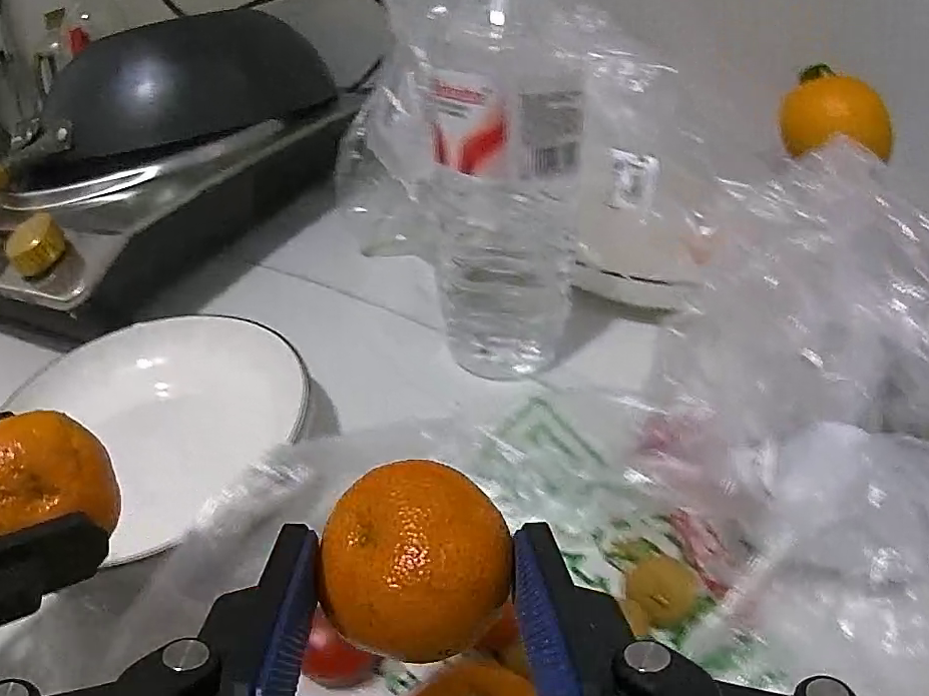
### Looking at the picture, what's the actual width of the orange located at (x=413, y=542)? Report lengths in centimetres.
roughly 3.6 cm

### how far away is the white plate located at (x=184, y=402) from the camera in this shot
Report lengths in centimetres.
roughly 31.1 cm

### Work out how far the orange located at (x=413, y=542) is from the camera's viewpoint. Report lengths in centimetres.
roughly 10.7 cm

